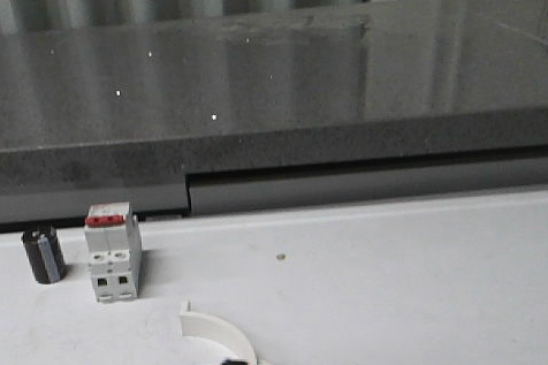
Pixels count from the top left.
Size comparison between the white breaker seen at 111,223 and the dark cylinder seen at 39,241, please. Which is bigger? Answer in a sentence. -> Of the white breaker seen at 111,223 and the dark cylinder seen at 39,241, the object with the longer maximum extent is the white breaker.
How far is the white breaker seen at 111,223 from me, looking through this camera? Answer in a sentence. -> The photo places the white breaker seen at 111,223 at a depth of 0.458 meters.
